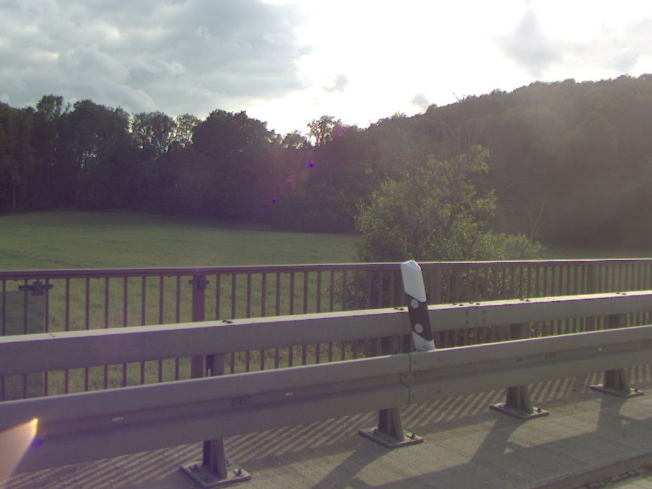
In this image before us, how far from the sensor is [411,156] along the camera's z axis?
1743 centimetres

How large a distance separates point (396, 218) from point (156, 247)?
59.4m

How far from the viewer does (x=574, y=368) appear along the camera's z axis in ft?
20.6

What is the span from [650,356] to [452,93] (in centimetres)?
1020

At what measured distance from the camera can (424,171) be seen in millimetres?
17883

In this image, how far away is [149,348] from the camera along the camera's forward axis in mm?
28544

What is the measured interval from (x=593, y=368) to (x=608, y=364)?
1.01 ft

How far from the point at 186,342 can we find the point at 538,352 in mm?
27305

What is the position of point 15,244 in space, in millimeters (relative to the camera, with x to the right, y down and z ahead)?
(-38171, -18, 74238)

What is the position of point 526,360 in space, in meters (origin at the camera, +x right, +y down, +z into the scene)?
(1.40, 0.79, 4.83)

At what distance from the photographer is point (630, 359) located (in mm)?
6843

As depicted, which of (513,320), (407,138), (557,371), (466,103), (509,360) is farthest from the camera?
(407,138)

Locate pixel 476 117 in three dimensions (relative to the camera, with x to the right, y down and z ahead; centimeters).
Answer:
(366, -307, 1667)

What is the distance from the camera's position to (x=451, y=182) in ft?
55.4

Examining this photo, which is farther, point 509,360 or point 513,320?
point 513,320

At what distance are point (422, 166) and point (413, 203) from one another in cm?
358

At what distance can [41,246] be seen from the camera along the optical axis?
72.1 meters

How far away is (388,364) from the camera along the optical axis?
1753 cm

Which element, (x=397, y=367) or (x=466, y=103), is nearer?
(x=466, y=103)

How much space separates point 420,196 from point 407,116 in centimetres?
282

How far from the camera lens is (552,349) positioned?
501 centimetres

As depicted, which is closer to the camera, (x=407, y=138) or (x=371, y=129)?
(x=371, y=129)

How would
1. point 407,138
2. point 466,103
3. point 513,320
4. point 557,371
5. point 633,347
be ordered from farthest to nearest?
point 407,138, point 466,103, point 557,371, point 633,347, point 513,320
